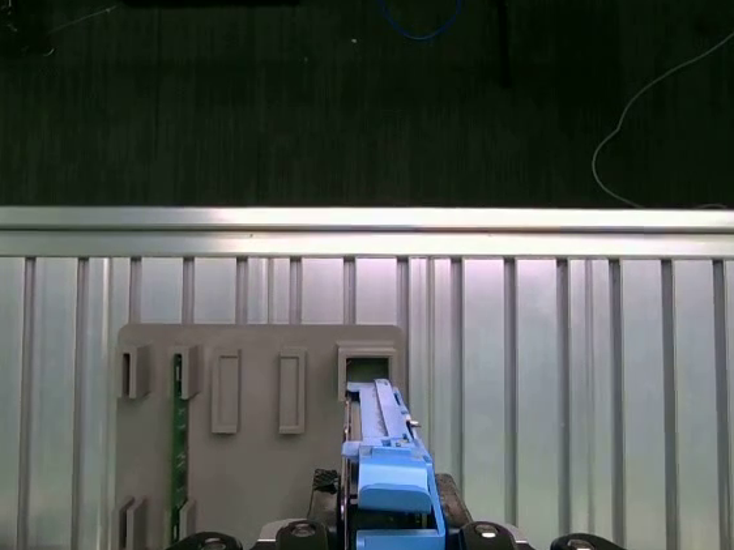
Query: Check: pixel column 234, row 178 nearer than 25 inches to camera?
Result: no
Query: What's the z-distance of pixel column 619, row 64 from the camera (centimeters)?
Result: ~123.1 centimeters
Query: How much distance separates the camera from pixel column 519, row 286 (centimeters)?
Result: ~38.7 centimeters
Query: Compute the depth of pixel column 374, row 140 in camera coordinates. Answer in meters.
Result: ~1.203 meters
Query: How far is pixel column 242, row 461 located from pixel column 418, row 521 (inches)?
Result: ~10.8 inches
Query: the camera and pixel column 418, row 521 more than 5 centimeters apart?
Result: yes
